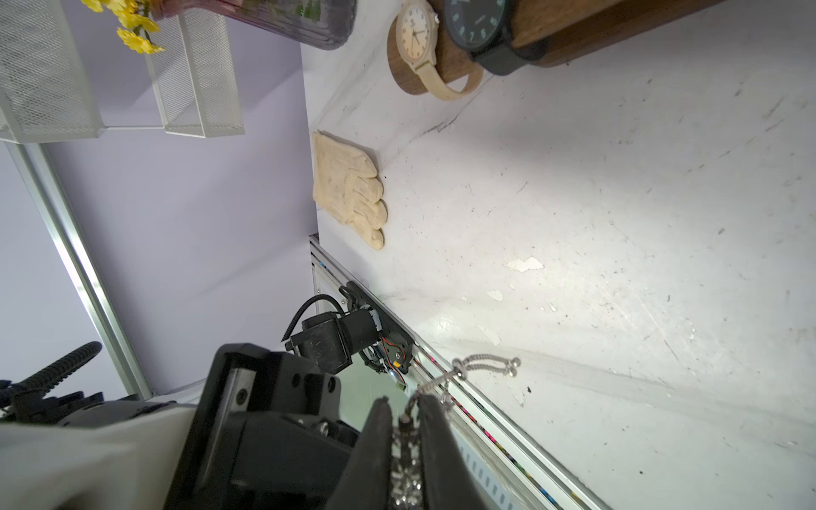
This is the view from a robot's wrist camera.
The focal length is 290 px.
Operator: If the beige glove @ (x=349, y=185) were turned to face toward the black watch @ (x=477, y=20), which way would it face in the image, right or left?
Robot: Right.
Operator: To guide a person at the camera from the black watch @ (x=477, y=20) to the beige glove @ (x=349, y=185), do I say go right or left?
Robot: Left.
Operator: Compared with the beige glove @ (x=349, y=185), does the black watch @ (x=477, y=20) need the focus ring turned more toward infinity?
Robot: No.
Operator: After exchanging the positions of the beige glove @ (x=349, y=185) and the black watch @ (x=477, y=20), would the camera see the black watch @ (x=477, y=20) as the nearer of the two?
Robot: No.
